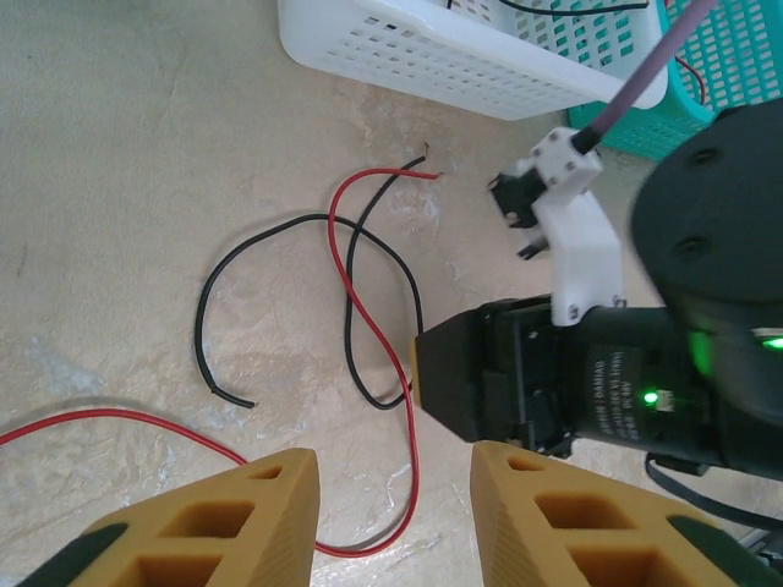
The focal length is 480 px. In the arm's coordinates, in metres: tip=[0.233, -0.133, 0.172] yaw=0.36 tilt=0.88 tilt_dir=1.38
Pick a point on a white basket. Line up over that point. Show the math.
White basket: pixel (487, 58)
Where the gripper would land: (210, 434)
Gap right in the picture ~ 0.085 m
Gap up in the picture ~ 0.173 m
Picture right, in the arm's axes = (cos(yaw), sin(yaw)) = (cos(0.36), sin(0.36)) = (0.936, 0.352)
Picture up, in the arm's axes = (-sin(yaw), cos(yaw)) = (-0.352, 0.936)
Move = gap right * picture right + gap up * picture up = 0.085 * (0.936, 0.352) + 0.173 * (-0.352, 0.936) = (0.019, 0.192) m
Target = tip + move = (0.233, -0.133) + (0.019, 0.192) = (0.252, 0.059) m
Length of the move = sqrt(0.019**2 + 0.192**2) = 0.193 m
Lined up before moving (within 0.02 m)? 0.193 >= 0.02, so no
